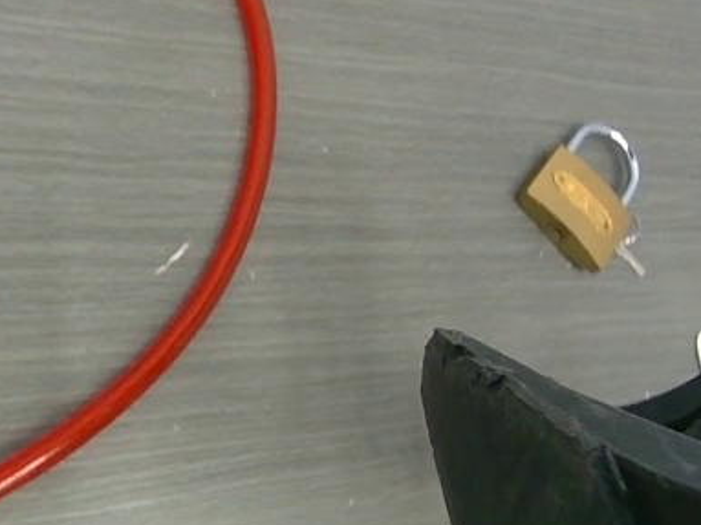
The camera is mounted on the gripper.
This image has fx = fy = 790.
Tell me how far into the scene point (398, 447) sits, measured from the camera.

16.4 inches.

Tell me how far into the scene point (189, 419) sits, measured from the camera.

14.2 inches.

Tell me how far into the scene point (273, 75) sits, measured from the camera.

16.7 inches.

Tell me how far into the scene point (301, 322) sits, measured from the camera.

16.0 inches.

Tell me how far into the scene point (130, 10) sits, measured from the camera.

15.7 inches.

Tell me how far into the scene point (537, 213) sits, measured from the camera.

19.9 inches.

